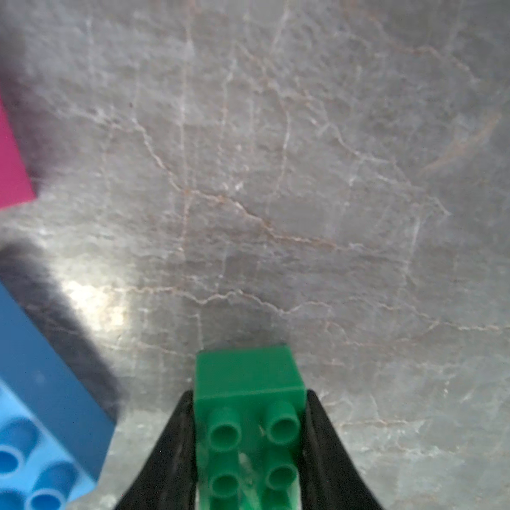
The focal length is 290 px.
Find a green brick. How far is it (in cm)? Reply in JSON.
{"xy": [249, 386], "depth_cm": 8.2}
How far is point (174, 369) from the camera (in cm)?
9.5
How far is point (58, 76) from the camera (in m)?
0.068
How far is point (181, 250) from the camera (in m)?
0.084
